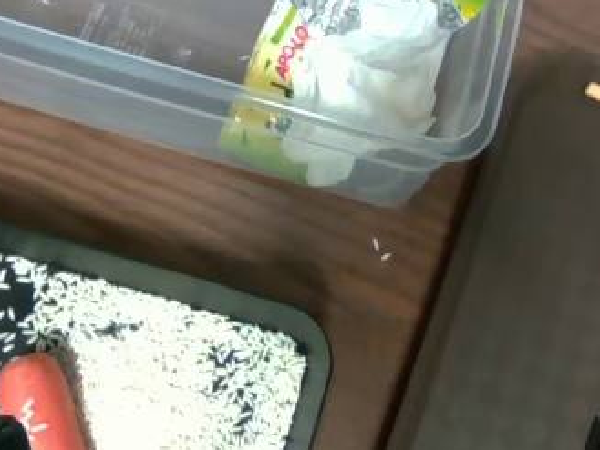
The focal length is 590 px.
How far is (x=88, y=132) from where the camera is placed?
32.9 centimetres

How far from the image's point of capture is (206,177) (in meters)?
0.326

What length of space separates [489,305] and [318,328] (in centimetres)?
9.3

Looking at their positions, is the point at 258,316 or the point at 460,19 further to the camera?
the point at 258,316

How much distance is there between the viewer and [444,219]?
1.072 ft

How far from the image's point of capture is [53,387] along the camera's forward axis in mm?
263

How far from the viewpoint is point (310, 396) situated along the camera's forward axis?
0.289 m

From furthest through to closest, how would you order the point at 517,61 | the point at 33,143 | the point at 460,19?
the point at 517,61 > the point at 33,143 > the point at 460,19

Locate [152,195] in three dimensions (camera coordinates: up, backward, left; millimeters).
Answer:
(16, -321, 79)

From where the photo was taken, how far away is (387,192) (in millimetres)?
306

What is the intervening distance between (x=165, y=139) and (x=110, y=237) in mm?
59

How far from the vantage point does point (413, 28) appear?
0.881 feet

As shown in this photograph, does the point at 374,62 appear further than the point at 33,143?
No

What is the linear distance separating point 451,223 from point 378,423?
0.115 meters

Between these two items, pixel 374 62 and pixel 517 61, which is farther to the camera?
pixel 517 61

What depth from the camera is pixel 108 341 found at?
11.52 inches

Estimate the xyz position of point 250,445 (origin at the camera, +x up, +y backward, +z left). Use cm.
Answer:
(-10.6, -28.3, 2.4)

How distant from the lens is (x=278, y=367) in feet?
0.966

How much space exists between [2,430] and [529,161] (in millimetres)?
314

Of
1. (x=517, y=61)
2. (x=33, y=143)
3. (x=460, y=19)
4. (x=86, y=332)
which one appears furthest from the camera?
(x=517, y=61)

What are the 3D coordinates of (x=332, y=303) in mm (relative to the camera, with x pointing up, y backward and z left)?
(-41, -309, -17)

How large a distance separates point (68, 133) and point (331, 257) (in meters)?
0.159

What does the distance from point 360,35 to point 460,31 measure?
0.049 meters
